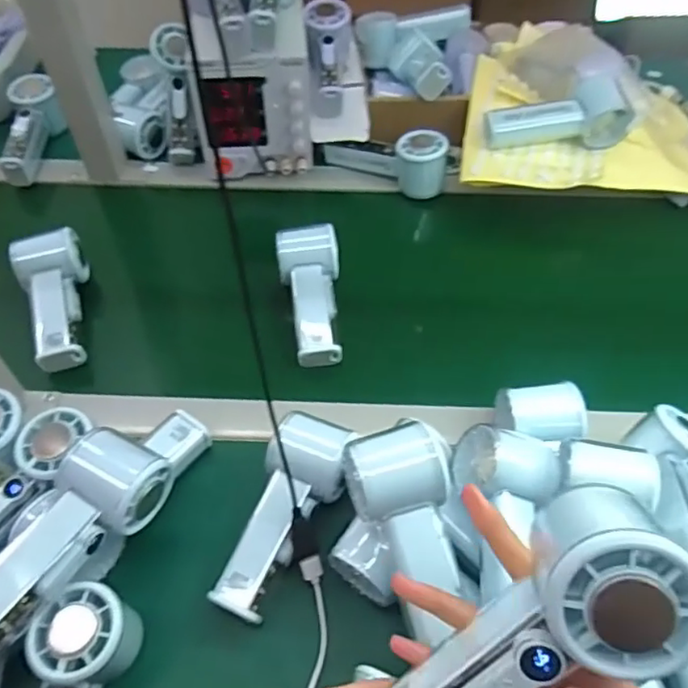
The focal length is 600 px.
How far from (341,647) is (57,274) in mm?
437

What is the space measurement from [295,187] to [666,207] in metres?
0.455

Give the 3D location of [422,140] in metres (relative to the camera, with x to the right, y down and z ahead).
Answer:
(0.091, -0.236, 0.693)

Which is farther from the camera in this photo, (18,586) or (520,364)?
(520,364)

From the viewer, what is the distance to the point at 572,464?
40.8cm

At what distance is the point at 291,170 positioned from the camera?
732 millimetres

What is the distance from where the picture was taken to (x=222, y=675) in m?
0.421

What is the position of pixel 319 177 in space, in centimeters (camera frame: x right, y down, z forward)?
(-3.0, -20.6, 74.2)

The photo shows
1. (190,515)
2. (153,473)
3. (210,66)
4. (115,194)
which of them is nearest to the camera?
(153,473)

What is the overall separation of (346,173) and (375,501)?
480 mm

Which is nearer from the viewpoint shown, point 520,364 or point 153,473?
point 153,473

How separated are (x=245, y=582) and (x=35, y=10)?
0.570m

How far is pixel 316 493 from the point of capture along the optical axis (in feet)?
1.484

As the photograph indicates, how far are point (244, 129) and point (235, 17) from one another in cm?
12.0

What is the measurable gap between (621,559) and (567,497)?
0.048 metres

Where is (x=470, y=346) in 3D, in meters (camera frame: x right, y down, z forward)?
(0.189, 0.004, 0.899)

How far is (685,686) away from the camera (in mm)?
382

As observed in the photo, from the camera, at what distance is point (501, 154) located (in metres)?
0.673

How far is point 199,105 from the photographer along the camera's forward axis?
2.171 ft

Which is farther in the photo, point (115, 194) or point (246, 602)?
point (115, 194)

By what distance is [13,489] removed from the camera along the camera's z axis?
0.442 meters

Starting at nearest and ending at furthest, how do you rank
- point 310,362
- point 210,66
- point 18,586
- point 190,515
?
point 18,586 < point 190,515 < point 310,362 < point 210,66

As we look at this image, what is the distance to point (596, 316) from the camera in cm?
80.1
